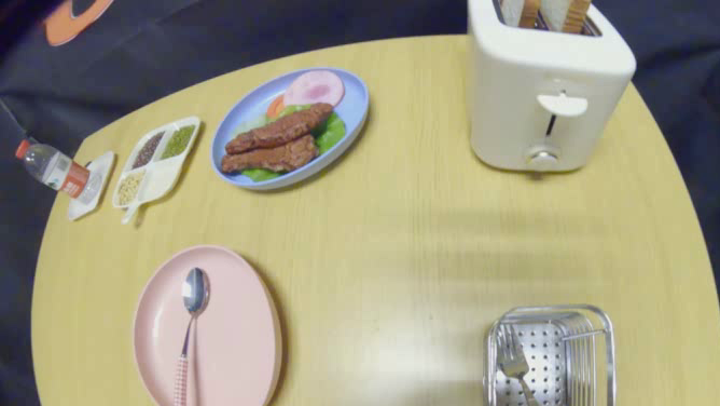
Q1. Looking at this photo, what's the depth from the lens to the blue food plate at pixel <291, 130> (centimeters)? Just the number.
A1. 38.9

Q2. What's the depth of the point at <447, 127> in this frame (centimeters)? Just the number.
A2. 39.9

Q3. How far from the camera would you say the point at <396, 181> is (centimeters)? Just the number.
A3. 37.3

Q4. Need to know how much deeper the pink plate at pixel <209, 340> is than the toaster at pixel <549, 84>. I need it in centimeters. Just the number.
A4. 10.2

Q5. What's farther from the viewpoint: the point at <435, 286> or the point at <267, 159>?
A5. point at <267, 159>

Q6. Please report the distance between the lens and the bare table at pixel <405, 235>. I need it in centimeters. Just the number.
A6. 33.6

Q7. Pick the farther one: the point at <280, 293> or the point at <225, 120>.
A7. point at <225, 120>

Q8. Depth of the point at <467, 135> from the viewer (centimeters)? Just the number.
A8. 38.7

